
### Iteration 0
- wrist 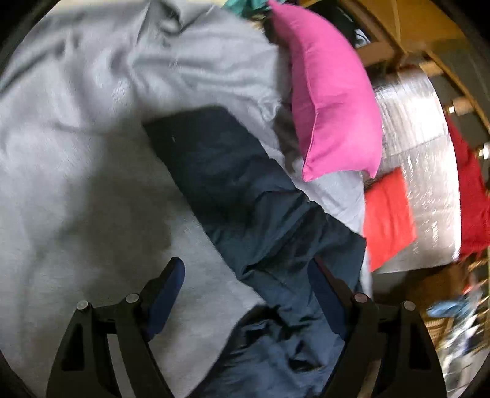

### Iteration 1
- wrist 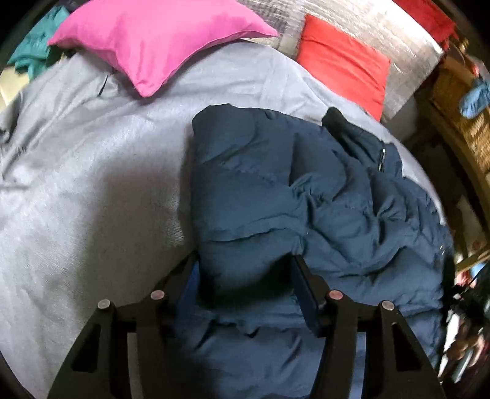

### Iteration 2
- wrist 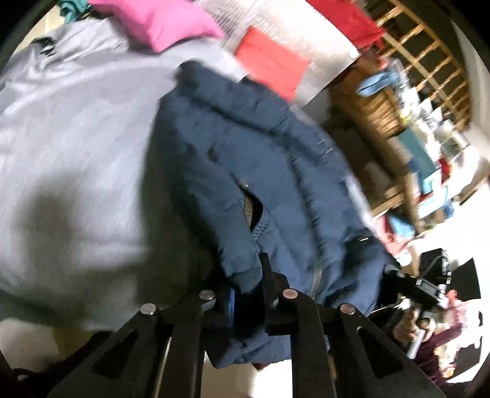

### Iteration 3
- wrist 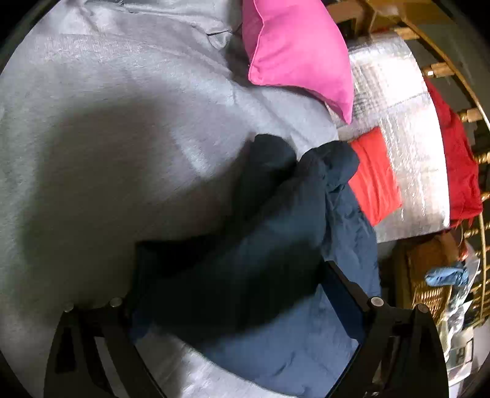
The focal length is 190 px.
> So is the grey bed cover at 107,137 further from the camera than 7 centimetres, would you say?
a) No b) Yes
b
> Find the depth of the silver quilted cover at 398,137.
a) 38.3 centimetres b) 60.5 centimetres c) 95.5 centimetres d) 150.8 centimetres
b
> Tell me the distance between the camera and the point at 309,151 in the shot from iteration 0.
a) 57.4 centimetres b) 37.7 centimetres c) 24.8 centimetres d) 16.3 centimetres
c
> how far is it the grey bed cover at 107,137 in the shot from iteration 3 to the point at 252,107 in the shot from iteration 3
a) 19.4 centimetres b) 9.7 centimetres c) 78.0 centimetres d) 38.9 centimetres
a
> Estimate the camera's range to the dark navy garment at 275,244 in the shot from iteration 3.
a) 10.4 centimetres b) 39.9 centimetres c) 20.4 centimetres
a
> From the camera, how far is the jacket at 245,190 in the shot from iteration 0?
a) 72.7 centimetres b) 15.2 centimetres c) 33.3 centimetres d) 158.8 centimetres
b
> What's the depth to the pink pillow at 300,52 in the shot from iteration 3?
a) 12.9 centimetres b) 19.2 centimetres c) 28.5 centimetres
b
